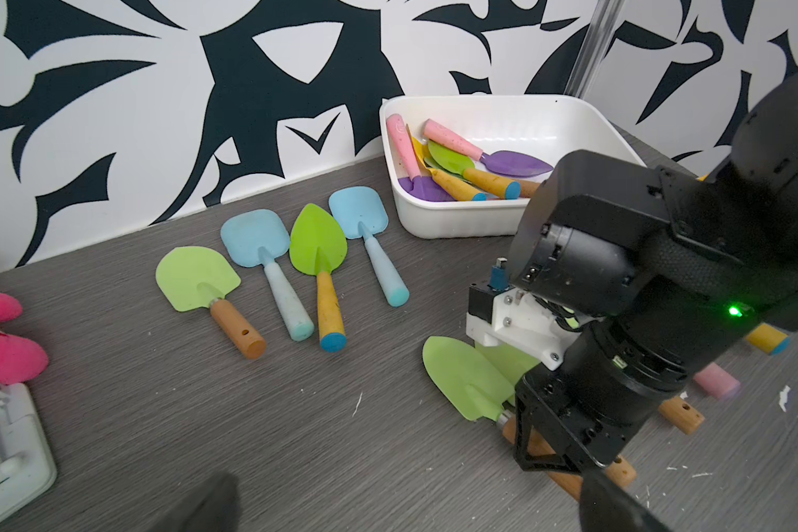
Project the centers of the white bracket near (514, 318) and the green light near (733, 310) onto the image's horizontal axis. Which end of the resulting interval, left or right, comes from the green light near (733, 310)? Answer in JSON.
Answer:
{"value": "right"}
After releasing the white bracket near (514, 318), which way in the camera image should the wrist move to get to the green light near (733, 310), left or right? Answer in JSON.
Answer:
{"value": "right"}
